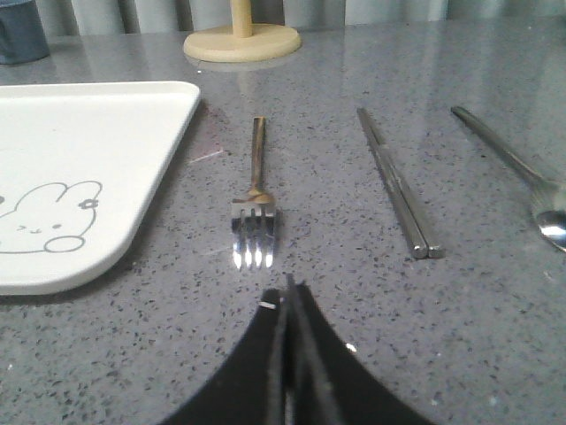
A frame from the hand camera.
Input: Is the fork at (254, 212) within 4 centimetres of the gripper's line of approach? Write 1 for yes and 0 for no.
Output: 1
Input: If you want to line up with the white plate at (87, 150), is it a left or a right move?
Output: left
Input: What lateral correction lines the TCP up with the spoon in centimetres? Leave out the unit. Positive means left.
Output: -14.4
